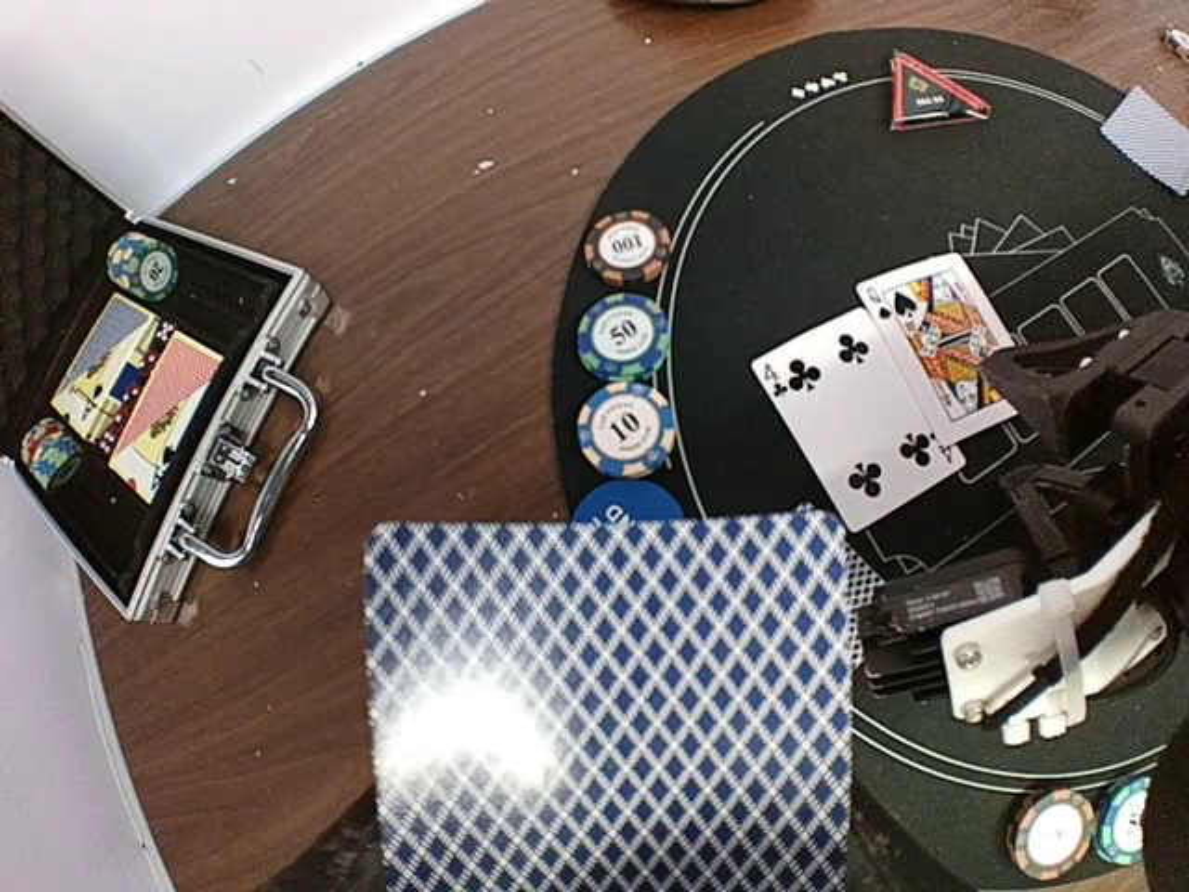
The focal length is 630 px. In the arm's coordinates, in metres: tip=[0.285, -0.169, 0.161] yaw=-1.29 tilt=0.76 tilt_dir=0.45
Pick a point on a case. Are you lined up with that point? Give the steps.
Case: pixel (253, 307)
Where the gripper would land if lowered vertically: (616, 787)
Error right in the picture ≈ -0.224 m
Error up in the picture ≈ 0.198 m
Picture right, in the arm's axes = (cos(yaw), sin(yaw)) = (cos(-1.29), sin(-1.29)) = (0.277, -0.961)
Picture up, in the arm's axes = (-sin(yaw), cos(yaw)) = (0.961, 0.277)
Move = error right × picture right + error up × picture up = -0.224 × (0.277, -0.961) + 0.198 × (0.961, 0.277) = (0.128, 0.270) m
Target = tip + move = (0.285, -0.169) + (0.128, 0.270) = (0.413, 0.101) m
Length of the move = √(0.128² + 0.270²) = 0.299 m
Lined up (within 0.02 m)? 0.299 ≥ 0.02, so no
